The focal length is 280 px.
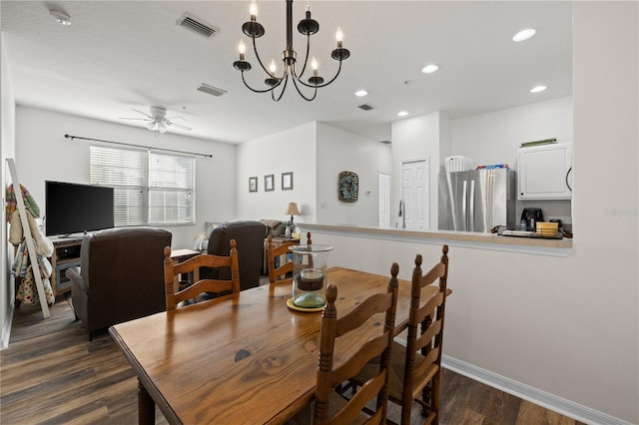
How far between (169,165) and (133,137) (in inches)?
32.4

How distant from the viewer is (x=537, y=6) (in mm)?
2109

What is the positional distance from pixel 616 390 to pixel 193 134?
6854 mm

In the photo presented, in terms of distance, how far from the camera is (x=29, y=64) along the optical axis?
10.1 ft

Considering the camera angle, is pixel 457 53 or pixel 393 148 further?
pixel 393 148

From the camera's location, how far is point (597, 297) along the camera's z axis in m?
1.63

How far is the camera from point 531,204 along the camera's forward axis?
4.13 metres

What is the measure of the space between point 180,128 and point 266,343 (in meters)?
5.57

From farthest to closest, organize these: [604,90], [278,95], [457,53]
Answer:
[278,95] → [457,53] → [604,90]

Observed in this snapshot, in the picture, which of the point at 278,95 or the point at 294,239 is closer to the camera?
the point at 278,95

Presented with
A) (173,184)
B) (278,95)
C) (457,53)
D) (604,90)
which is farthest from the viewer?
(173,184)

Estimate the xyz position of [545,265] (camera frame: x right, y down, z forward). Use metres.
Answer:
(1.46, 0.35, 1.79)

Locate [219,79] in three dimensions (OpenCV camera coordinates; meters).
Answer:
(-1.23, -1.64, 3.40)

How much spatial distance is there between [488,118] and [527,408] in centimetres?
421

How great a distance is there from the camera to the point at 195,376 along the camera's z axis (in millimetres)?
858

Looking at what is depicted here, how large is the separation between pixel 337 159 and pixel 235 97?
2.32 m

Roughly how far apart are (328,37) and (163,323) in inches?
102

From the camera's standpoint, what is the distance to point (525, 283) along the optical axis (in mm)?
1870

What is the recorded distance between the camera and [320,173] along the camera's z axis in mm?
5207

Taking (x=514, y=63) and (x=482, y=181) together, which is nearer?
(x=514, y=63)

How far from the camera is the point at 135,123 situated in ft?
17.1

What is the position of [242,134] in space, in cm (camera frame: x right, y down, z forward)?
(-169, -171, 603)

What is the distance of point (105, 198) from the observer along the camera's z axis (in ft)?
15.2
